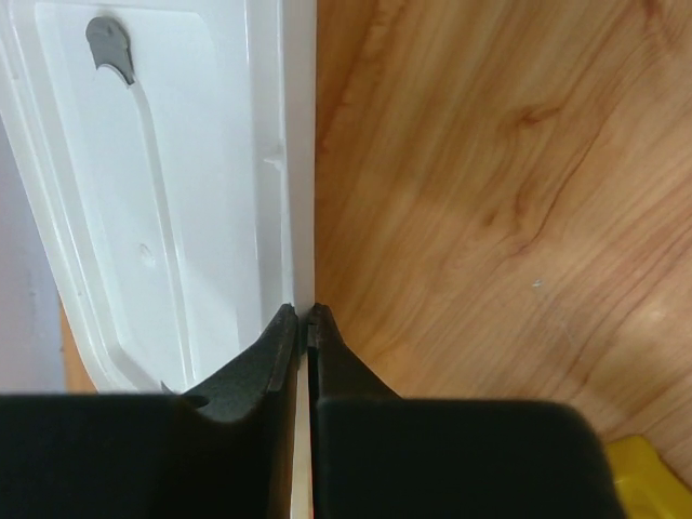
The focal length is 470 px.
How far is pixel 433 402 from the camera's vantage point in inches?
1.35

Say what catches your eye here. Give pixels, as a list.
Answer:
- white lid (186,216)

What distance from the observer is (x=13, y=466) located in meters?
0.030

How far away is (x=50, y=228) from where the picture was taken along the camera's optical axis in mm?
243

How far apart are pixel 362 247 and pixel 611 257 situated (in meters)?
0.092

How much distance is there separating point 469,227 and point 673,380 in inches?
3.24

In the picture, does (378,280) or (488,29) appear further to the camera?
(378,280)

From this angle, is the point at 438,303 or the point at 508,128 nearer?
the point at 508,128

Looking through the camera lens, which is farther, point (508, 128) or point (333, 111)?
point (333, 111)

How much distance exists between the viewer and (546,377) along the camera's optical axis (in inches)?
7.12

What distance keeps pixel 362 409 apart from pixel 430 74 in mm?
146

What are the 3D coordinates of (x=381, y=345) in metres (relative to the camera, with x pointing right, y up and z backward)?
(0.016, -0.040, -0.218)

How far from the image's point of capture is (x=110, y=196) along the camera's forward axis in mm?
224

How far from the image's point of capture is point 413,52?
157 millimetres

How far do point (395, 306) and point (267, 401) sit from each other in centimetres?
13.5

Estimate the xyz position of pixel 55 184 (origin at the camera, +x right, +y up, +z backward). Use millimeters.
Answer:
(-150, 39, -232)

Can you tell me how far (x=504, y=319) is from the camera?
0.180 metres

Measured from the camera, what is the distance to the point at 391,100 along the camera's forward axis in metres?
0.167
